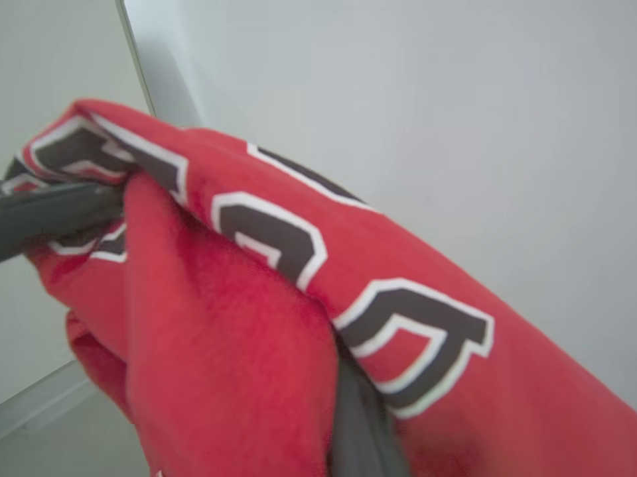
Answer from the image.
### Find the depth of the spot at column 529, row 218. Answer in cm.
The depth is 45.4cm.

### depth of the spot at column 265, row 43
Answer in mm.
649mm, roughly.

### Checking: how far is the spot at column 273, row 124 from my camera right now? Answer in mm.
It's roughly 733mm from the lens.

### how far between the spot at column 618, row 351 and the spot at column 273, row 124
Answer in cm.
About 73.1cm, straight-line.

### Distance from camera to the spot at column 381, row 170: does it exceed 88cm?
No.

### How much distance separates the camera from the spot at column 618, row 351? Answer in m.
0.438m from the camera.

